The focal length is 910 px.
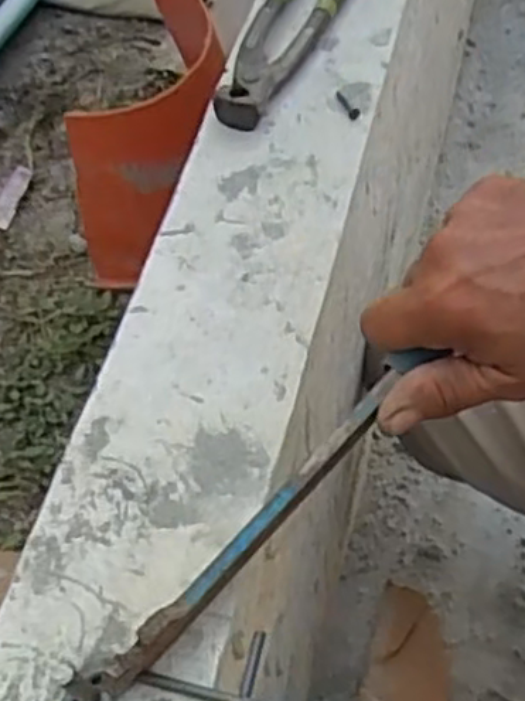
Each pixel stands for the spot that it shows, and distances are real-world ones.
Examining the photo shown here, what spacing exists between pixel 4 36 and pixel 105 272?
347 mm

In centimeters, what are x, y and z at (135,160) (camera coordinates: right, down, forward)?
(-10.7, -16.0, 78.2)

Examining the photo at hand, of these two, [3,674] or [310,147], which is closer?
[3,674]

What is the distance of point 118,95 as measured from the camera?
3.274 feet

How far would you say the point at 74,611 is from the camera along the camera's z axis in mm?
388

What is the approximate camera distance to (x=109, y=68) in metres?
1.00

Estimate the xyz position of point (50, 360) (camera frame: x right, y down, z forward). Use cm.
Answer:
(-18.7, 0.9, 82.1)

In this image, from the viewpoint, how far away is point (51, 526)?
1.341ft

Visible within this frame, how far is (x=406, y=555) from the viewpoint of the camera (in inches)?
31.10

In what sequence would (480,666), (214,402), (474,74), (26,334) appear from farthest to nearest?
1. (474,74)
2. (26,334)
3. (480,666)
4. (214,402)

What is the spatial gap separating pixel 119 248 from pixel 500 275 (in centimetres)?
52.4

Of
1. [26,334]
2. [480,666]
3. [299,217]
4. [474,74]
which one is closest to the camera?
[299,217]

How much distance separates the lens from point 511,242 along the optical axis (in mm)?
374

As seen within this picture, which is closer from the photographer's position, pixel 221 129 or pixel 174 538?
pixel 174 538

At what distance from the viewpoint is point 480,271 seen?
0.37m

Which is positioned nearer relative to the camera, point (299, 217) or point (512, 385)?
point (512, 385)

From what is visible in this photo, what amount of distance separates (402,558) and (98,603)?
450 millimetres

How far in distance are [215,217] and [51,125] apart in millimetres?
534

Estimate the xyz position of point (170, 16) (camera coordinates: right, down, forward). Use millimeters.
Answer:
(-87, -320, 885)

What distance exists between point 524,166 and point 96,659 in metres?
0.84

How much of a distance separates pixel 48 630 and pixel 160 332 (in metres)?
0.15

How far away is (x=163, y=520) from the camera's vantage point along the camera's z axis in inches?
16.08

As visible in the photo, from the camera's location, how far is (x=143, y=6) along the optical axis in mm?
1032
